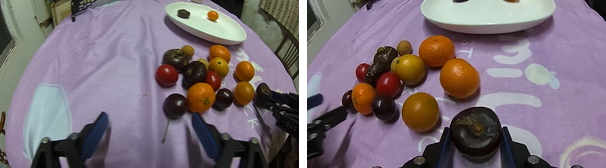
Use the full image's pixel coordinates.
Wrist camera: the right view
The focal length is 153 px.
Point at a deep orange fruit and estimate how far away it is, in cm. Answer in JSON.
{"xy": [420, 111], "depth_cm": 12.2}
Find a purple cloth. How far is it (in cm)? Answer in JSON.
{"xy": [590, 79], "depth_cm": 15.6}
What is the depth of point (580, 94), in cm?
14.6
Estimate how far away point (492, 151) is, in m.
0.11
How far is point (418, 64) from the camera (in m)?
0.16
